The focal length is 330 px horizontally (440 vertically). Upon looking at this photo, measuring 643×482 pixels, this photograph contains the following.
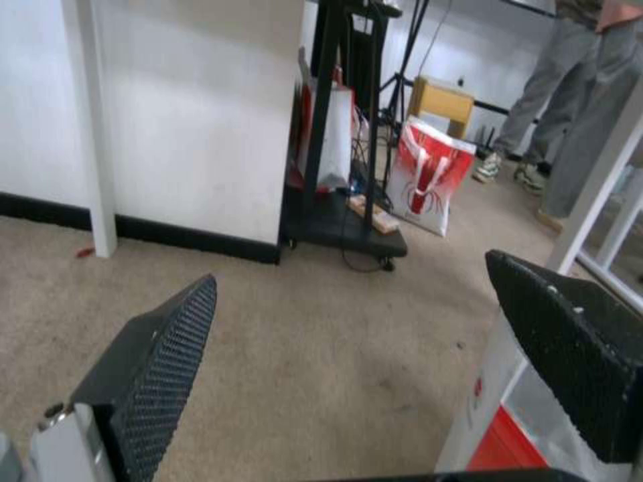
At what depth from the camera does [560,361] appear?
0.082m

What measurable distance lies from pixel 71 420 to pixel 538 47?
361.0 cm

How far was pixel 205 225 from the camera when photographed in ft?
2.962

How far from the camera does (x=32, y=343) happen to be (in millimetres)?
606

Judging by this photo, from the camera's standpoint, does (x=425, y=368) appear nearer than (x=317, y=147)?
Yes

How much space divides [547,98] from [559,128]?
19.2 cm

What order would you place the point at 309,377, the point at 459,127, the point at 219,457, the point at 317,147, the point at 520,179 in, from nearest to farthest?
1. the point at 219,457
2. the point at 309,377
3. the point at 317,147
4. the point at 459,127
5. the point at 520,179

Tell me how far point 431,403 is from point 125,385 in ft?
2.448

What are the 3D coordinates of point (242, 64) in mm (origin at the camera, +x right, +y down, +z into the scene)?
(-189, -321, 760)

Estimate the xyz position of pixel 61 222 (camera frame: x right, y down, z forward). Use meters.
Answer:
(-0.705, -0.048, 0.861)

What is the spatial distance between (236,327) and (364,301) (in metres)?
0.366

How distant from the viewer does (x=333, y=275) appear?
98.9cm

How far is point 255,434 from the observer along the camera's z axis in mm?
570

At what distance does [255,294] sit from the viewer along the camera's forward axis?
0.846 meters

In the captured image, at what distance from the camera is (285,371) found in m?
0.687

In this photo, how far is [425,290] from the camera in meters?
1.048

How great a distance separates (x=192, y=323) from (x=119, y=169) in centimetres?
88.9

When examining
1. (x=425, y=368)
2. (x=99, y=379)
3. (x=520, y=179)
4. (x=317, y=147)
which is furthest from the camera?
(x=520, y=179)

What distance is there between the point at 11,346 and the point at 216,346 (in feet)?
1.195

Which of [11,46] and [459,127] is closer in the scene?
[11,46]

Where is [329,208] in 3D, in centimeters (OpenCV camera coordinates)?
(2.3, -9.8, 113.7)

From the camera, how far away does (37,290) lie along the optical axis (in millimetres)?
694

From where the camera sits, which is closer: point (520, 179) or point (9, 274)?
point (9, 274)
